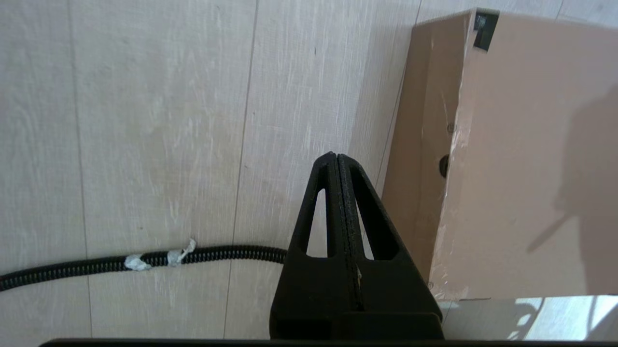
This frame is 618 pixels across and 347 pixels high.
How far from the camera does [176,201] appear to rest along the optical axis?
0.44 meters

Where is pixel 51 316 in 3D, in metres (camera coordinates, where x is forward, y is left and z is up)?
(0.477, 0.387, -0.222)

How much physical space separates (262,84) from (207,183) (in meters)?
0.16

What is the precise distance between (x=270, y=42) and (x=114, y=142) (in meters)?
0.24

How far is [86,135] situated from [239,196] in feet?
0.68

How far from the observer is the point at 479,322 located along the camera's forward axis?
587 mm

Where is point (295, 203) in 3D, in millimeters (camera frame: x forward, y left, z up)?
(462, 16, -45)

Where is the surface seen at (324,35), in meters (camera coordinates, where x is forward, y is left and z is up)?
(0.398, -0.023, 0.172)

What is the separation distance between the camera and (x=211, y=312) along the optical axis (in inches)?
19.83

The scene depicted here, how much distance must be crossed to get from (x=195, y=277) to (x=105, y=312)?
0.496ft

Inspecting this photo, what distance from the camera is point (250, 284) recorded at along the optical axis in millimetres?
496

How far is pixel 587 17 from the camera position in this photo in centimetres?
44.3

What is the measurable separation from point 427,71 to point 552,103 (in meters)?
0.13

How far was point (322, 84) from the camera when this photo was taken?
1.366ft

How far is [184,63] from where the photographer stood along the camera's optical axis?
1.287ft

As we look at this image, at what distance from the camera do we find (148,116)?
406 mm

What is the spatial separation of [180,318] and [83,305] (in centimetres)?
14.3

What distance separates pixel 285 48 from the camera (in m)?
0.40
